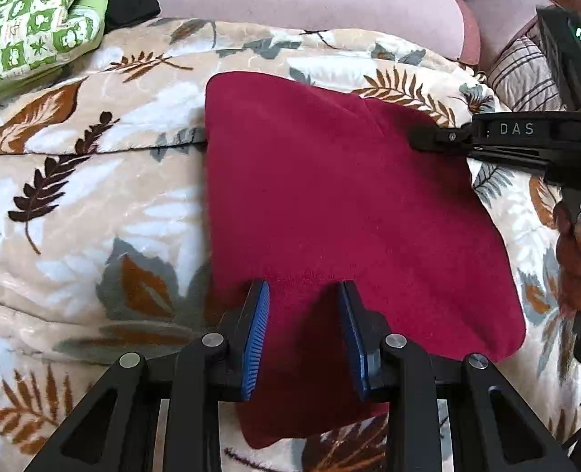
in the picture how much farther away the leaf-patterned blanket at (79,180) is than the dark red cloth at (332,208)
[cm]
Answer:
approx. 5.2 cm
Between the point at (110,266) and the point at (100,195), which is further from where the shot was taken?
Answer:
the point at (100,195)
How much depth separates the point at (526,253) from the point at (492,31)? [cm]
Answer:
approx. 18.8 cm
What's the depth to the point at (135,101)? [cm]
Answer:
approx. 25.2 cm
How far off is the point at (189,96) from whoever took this picture? [cm]
Answer:
approx. 26.6 cm
Please give distance of the point at (135,101) from the point at (100,195). [cm]
Answer:
approx. 13.4 cm
Work out how far the point at (307,97) is from the camera's viewpoint. [cm]
Answer:
approx. 18.3 cm
what's the real distance the leaf-patterned blanket at (79,180) to the dark red cloth at (332,208)
[cm]
Answer:
approx. 21.8 cm
